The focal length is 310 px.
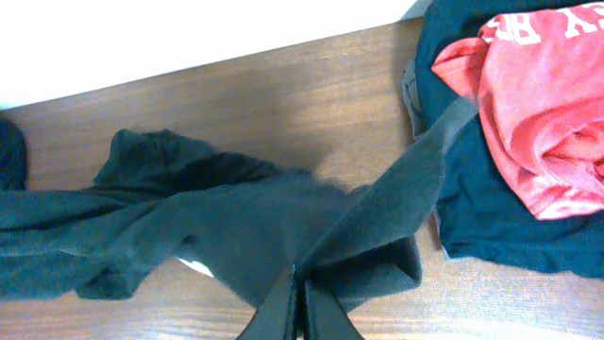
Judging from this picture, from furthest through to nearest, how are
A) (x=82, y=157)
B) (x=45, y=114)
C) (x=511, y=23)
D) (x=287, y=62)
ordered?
(x=45, y=114)
(x=82, y=157)
(x=287, y=62)
(x=511, y=23)

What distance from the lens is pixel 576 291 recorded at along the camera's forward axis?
317 mm

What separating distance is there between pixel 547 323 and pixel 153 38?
0.607 meters

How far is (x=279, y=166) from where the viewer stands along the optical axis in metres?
0.432

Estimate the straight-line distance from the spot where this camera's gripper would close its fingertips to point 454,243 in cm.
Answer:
26.5

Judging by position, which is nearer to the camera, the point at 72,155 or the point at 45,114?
the point at 72,155

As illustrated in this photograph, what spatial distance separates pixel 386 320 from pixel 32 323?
1.760 ft

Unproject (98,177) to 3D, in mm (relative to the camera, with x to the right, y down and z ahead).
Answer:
(-314, 12, 476)

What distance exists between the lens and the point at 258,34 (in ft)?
1.491

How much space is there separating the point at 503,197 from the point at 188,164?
1.260 feet

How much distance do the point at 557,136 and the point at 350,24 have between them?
11.59 inches

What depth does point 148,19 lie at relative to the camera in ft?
1.359

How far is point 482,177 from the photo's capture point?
1.020ft

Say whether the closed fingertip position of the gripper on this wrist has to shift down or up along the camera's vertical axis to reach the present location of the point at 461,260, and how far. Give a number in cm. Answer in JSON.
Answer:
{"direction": "down", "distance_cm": 7.0}

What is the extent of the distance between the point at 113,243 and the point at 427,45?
42.5cm

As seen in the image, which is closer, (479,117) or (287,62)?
(479,117)

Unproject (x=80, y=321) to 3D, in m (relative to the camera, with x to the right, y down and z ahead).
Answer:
(-0.328, 0.229, 0.455)

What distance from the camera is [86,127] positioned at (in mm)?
549

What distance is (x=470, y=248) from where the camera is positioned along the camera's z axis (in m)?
0.299

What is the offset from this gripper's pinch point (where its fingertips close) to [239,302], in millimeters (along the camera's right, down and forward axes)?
(-79, 141, 307)

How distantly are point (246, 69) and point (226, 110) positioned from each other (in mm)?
74

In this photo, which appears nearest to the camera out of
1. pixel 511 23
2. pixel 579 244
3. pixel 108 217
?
pixel 579 244

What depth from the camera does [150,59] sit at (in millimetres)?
494

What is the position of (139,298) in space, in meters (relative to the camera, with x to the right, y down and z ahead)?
(-0.232, 0.187, 0.439)

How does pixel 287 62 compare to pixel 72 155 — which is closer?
pixel 287 62

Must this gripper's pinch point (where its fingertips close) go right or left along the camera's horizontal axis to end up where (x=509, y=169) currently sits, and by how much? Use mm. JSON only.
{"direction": "right", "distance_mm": 202}

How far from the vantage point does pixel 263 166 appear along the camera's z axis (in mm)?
428
